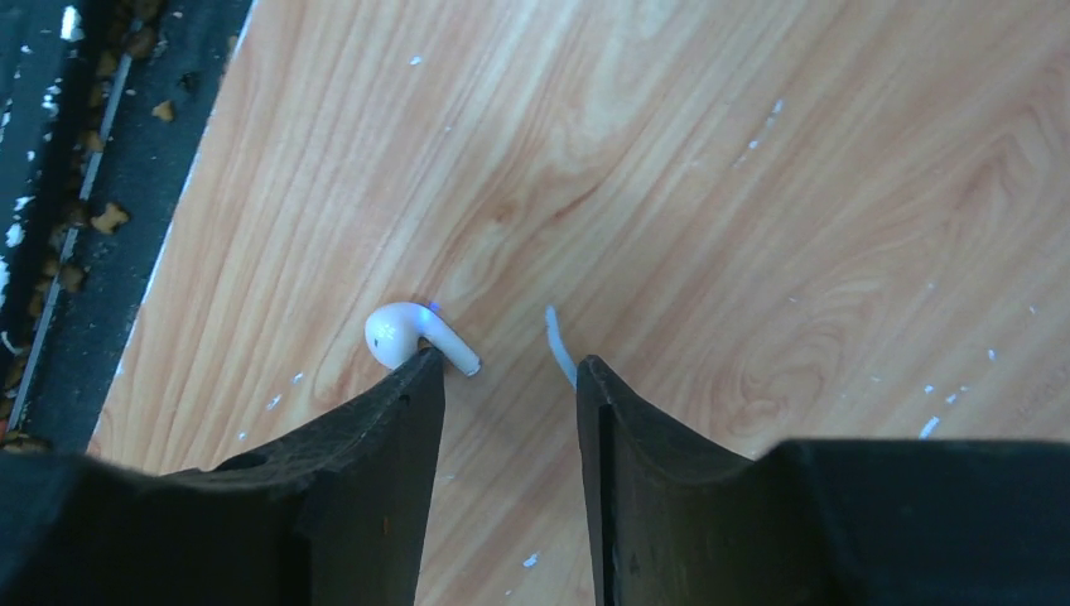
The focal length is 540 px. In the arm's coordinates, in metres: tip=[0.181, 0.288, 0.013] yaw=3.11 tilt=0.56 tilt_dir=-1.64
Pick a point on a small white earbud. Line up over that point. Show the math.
Small white earbud: pixel (399, 322)
Where the gripper would land: (508, 361)
Gap right in the picture ≈ -0.028 m
Gap up in the picture ≈ 0.012 m
Picture right, in the arm's axes = (cos(yaw), sin(yaw)) = (cos(3.11), sin(3.11)) = (-1.000, 0.032)
Picture up, in the arm's axes = (-sin(yaw), cos(yaw)) = (-0.032, -1.000)
Move = gap right × picture right + gap up × picture up = -0.028 × (-1.000, 0.032) + 0.012 × (-0.032, -1.000) = (0.028, -0.013) m
New position = tip + move = (0.181, 0.288) + (0.028, -0.013) = (0.209, 0.275) m
Length of the move = √(0.028² + (-0.013)²) = 0.031 m
Lined up to begin with (within 0.02 m)? 0.031 ≥ 0.02, so no
